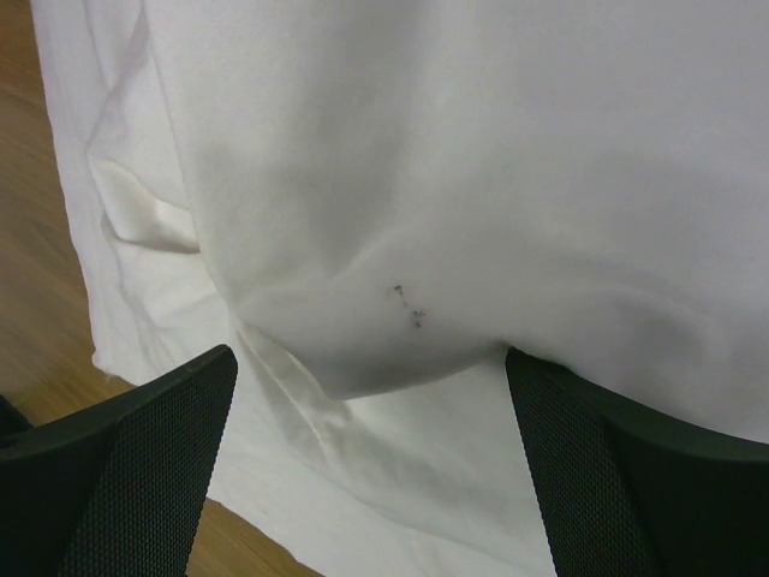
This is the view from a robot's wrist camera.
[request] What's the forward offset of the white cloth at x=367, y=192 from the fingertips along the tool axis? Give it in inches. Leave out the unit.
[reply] 1.7
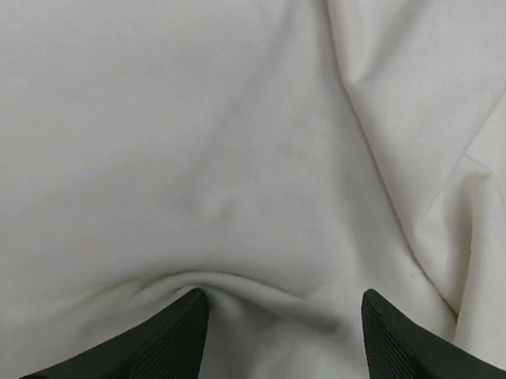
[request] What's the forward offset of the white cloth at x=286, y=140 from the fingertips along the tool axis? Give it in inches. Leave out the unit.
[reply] 1.8
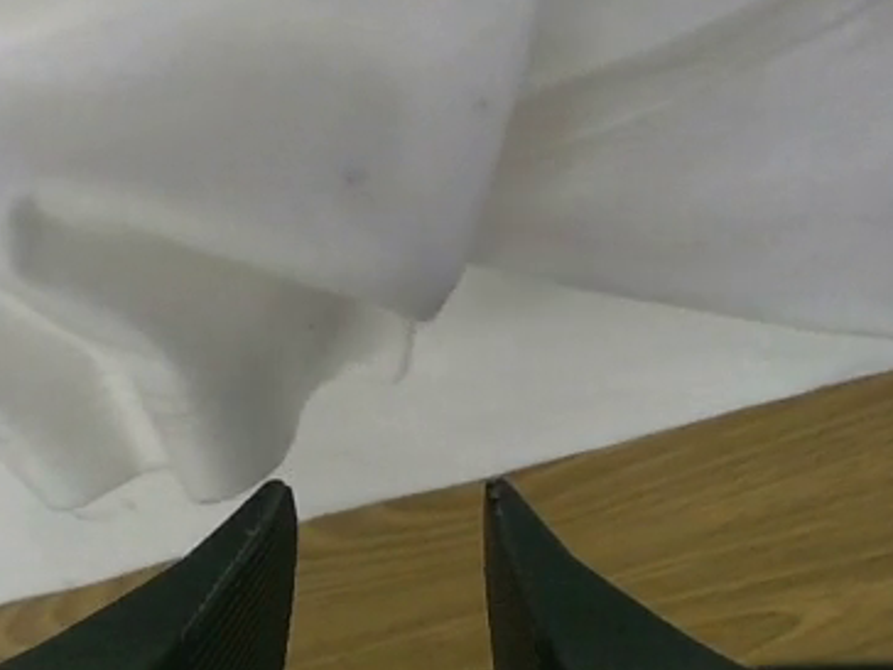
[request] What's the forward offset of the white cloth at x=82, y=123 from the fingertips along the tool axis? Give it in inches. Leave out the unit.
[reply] 2.5
